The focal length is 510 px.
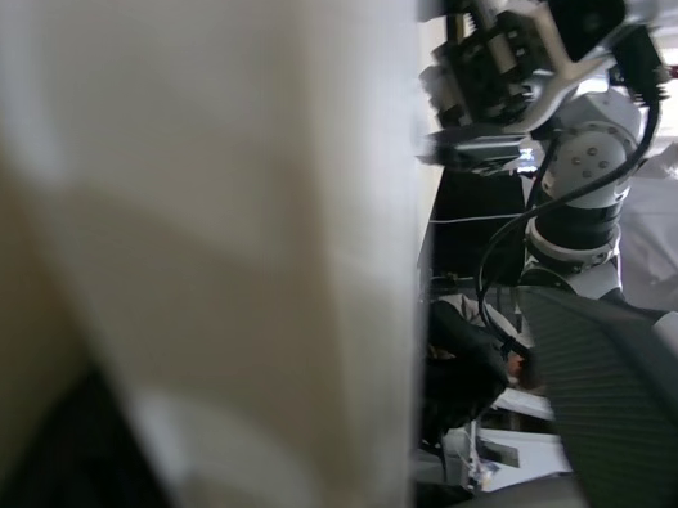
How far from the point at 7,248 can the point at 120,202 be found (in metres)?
0.023

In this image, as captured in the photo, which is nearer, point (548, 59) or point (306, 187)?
point (306, 187)

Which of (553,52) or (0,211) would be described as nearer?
(0,211)

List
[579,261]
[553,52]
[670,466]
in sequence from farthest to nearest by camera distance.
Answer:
[579,261]
[553,52]
[670,466]

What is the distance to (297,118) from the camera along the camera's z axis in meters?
0.075

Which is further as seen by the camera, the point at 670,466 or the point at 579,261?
the point at 579,261

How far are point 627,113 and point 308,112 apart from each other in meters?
0.278

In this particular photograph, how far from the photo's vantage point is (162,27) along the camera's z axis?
72 millimetres

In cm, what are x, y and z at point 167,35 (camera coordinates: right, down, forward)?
(-2.4, -3.1, 7.2)

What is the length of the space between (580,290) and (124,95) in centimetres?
39.1

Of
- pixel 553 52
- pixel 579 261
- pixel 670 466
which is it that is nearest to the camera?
pixel 670 466

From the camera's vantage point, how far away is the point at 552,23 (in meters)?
0.234

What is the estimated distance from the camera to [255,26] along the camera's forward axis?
2.84 inches

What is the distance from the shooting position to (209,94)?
0.244 feet

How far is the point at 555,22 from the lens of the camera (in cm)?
23.3

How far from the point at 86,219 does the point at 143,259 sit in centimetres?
1.1

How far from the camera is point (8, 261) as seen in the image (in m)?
0.085

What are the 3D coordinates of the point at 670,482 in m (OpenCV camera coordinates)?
(0.042, 0.029, 0.063)

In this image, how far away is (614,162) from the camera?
30.5cm

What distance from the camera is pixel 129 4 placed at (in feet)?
0.235

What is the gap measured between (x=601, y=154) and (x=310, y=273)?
0.284 metres

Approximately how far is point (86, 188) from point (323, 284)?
40mm

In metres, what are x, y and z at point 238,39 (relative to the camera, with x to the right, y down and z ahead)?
(-0.014, -0.030, 0.072)
